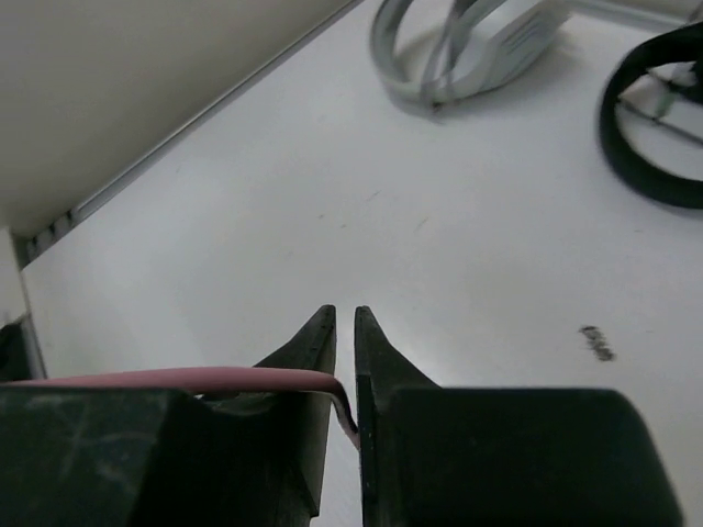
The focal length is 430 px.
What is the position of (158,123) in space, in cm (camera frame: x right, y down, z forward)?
(-30.6, -20.7, 64.7)

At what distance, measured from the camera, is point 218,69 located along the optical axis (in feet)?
2.146

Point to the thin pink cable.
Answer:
[198,381]

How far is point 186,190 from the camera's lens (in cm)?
53.3

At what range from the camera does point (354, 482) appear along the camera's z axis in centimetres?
30.2

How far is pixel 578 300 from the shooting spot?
1.048ft

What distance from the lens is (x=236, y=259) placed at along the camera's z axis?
0.447m

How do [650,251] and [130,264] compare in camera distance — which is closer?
[650,251]

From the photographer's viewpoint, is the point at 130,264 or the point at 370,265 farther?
the point at 130,264

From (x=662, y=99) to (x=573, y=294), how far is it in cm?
21.4

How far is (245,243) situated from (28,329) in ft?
0.916

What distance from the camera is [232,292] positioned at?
1.398 feet

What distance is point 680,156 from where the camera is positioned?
13.90 inches

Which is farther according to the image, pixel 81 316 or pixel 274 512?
pixel 81 316

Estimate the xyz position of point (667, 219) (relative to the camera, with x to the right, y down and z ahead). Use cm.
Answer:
(23.7, -3.2, 33.0)

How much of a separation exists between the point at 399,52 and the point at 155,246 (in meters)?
0.379

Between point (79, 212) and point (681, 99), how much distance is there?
0.731 metres

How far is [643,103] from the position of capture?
38.9cm
